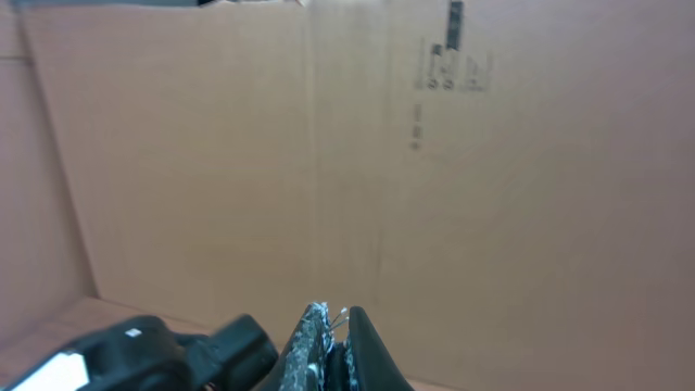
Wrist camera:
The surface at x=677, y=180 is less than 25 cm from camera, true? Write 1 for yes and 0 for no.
0
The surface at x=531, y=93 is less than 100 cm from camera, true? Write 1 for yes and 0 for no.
1
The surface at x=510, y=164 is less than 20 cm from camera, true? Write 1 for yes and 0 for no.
0
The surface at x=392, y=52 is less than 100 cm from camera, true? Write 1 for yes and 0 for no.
1
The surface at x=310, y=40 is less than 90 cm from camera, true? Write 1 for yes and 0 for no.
1
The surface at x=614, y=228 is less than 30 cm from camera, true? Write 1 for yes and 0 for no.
0
